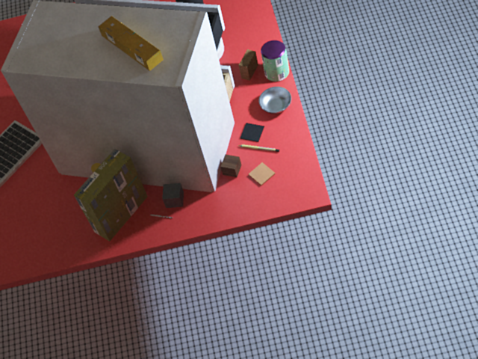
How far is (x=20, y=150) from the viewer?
104.52 inches

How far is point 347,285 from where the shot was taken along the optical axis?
3.094 metres

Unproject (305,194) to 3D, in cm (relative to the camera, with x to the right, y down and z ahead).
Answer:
(18.3, 4.0, 244.5)

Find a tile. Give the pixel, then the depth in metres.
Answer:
(261,173), 2.495 metres

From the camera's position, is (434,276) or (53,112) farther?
(434,276)

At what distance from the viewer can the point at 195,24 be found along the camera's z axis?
221.3 cm

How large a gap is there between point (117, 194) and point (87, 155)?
0.570 ft

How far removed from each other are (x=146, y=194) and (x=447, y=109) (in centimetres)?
145.1

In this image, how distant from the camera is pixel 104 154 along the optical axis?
96.53 inches

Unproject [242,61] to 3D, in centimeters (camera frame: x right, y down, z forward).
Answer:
(1.0, -35.0, 265.5)

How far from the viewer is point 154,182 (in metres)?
2.518

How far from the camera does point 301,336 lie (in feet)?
9.896

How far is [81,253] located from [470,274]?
1369 mm

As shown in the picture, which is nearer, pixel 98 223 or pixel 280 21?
pixel 98 223

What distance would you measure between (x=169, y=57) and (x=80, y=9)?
310 mm

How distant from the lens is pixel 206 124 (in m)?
2.340

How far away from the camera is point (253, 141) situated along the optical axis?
2.568 metres

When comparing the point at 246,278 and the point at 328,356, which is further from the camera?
the point at 246,278
